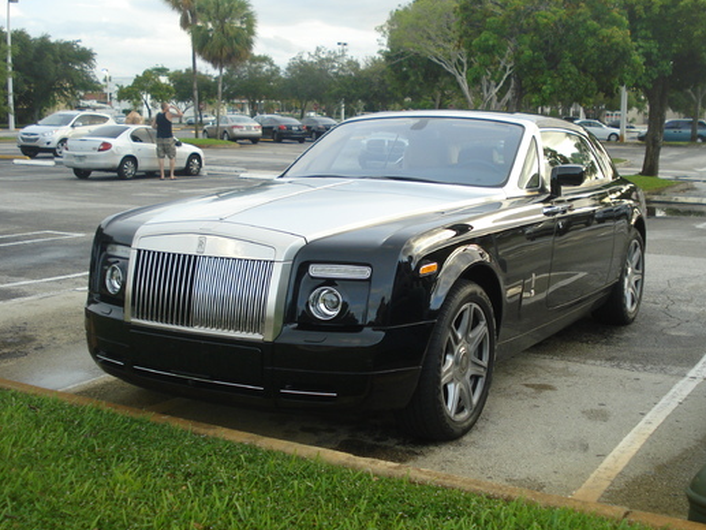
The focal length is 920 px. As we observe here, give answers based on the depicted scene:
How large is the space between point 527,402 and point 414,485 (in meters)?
1.87

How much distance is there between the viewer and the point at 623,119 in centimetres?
5551

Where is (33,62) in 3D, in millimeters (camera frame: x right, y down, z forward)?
(-22169, -14075, 64309)

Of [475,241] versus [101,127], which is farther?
[101,127]

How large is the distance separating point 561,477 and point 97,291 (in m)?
2.52

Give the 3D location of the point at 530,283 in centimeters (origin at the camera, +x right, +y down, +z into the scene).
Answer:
(104, 11, 534)

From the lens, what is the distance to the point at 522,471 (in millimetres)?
4296

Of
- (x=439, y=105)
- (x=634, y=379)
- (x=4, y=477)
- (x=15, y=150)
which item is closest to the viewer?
(x=4, y=477)

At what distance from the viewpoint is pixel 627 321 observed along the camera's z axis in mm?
7328

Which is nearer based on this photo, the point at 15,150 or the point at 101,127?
the point at 101,127

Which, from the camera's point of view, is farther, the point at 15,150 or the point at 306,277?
the point at 15,150

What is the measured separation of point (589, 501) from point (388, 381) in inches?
41.5

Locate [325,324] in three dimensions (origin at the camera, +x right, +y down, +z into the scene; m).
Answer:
(-0.12, 0.27, 4.15)

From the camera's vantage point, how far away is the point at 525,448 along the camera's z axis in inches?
181

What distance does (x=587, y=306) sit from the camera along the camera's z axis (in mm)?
6430

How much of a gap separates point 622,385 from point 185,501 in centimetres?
321

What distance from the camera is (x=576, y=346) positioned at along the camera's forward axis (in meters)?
6.75

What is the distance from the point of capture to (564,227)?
5.85 metres

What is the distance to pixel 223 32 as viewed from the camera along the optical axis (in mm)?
56643

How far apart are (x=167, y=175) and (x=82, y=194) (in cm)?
644

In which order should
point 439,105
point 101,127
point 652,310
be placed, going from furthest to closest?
point 439,105
point 101,127
point 652,310

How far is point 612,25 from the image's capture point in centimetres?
2185

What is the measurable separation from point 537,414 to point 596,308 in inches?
76.3
